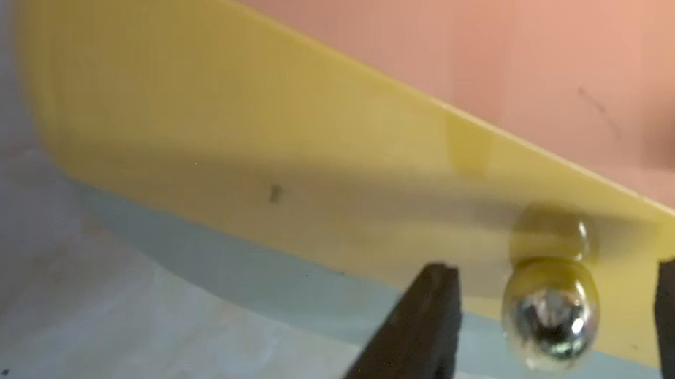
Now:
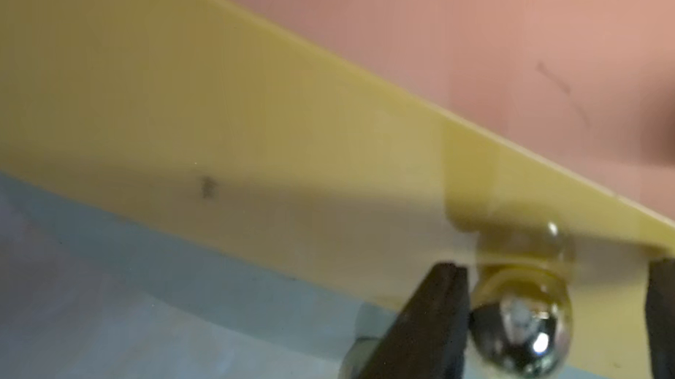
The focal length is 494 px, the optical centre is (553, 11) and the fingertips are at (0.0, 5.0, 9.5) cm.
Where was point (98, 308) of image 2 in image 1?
[152, 302]
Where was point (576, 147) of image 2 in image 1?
[607, 156]
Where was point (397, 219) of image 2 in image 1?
[438, 218]
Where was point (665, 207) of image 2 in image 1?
out of view
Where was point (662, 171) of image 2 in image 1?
out of view
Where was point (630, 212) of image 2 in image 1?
[652, 210]
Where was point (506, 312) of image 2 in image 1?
[540, 300]
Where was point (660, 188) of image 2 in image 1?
out of view
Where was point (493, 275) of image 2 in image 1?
[526, 268]
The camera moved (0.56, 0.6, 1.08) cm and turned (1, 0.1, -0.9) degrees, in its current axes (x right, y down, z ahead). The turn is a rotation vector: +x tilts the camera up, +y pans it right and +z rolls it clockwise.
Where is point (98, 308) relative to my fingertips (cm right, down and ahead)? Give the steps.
Match in image 1: (152, 302)
Lens distortion: small
Without the rotation = (152, 302) rotated by (-1, -0.1, 0.9) degrees = (142, 308)
Disparity in x = 142 - 98 = 44 px
Pixels from centre = 142 - 553 = -411 px
Depth = (focal length * move right - pixels from centre * move ahead) / disparity = (494 * 0.56 - (-411) * 1.08) / 44 = (276.64 - (-443.88)) / 44 = 720.52 / 44 = 16.4 cm
Right of the camera: about -15.2 cm
Down from the camera: about 9.3 cm
Offset = (right, down, depth) - fingertips = (-15.2, 9.3, 16.4) - (0.0, 5.0, 9.5) = (-15.2, 4.3, 6.9) cm
Between the fingers? no
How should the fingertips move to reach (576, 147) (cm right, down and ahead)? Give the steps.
Match in image 1: (607, 156)
Lens distortion: small
Without the rotation = (607, 156) rotated by (-1, -0.1, 0.9) degrees = (604, 166)
Disparity in x = 604 - 576 = 28 px
Pixels from centre = 604 - 553 = 51 px
Depth = (focal length * move right - pixels from centre * move ahead) / disparity = (494 * 0.56 - 51 * 1.08) / 28 = (276.64 - 55.08) / 28 = 221.56 / 28 = 7.9 cm
Right of the camera: about 0.4 cm
Down from the camera: about 2.0 cm
Offset = (right, down, depth) - fingertips = (0.4, 2.0, 7.9) - (0.0, 5.0, 9.5) = (0.4, -3.0, -1.6) cm
Between the fingers? no
